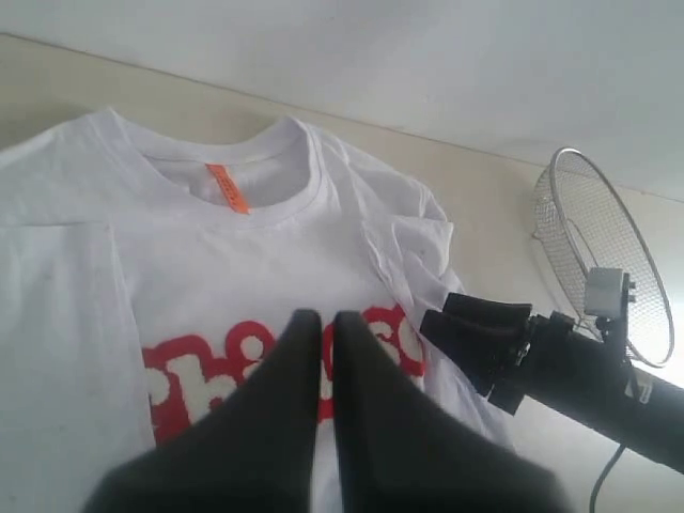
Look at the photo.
i need the depth for the point at (74,134)
A) 13 in
B) 5 in
C) 22 in
D) 8 in
Answer:
A)
please estimate depth for the point at (658,199)
A) 77 in
B) 139 in
C) 42 in
Answer:
C)
Estimate the distance between the camera and the point at (462,346).
A) 30 in
B) 16 in
Answer:
B)
Which has the larger distance to the camera, the point at (401,472) or the point at (656,371)?
A) the point at (656,371)
B) the point at (401,472)
Answer:
A)
What's the depth of the point at (385,141) in this frame?
A) 8 in
B) 22 in
C) 4 in
D) 13 in
Answer:
B)
